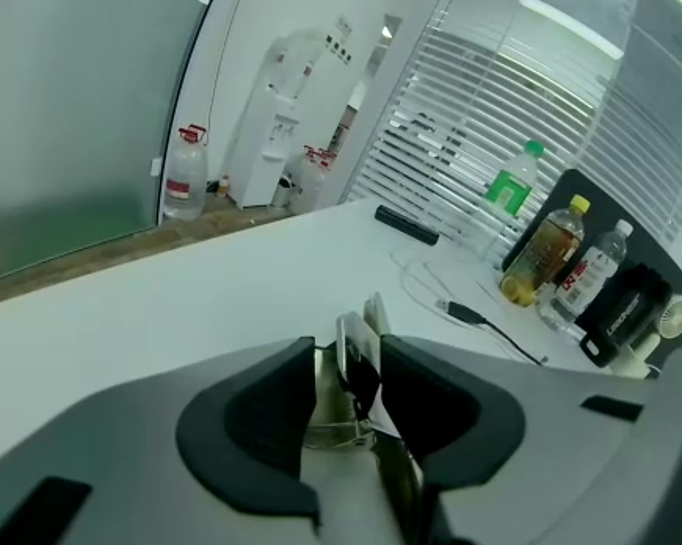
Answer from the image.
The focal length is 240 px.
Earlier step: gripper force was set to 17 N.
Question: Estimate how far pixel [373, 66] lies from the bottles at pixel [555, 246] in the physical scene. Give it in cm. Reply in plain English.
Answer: It's about 295.3 cm.

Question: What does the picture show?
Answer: A black two-fingered gripper is over a white table with bottles, a cable and other small items near a window with blinds, and a water dispenser stands in the background.

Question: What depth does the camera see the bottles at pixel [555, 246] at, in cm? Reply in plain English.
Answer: It's 28.6 cm away.

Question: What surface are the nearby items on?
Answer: They are on a white tabletop.

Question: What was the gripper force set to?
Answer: The gripper force was set to 17 N.

